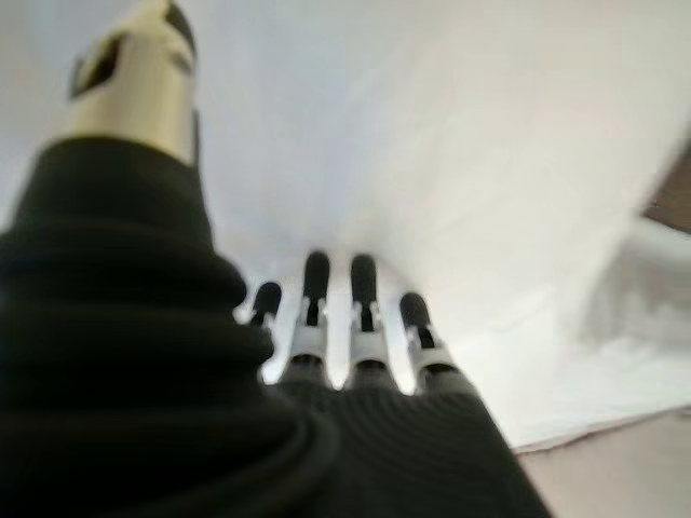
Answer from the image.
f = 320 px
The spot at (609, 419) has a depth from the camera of 39.6 cm.
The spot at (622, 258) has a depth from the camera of 26.9 cm.
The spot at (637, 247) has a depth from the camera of 27.5 cm.
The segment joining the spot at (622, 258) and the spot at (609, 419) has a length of 25.9 cm.
